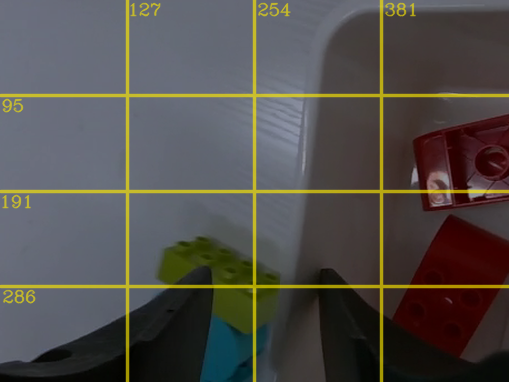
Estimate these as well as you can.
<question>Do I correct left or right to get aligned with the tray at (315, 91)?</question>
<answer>Should be right.</answer>
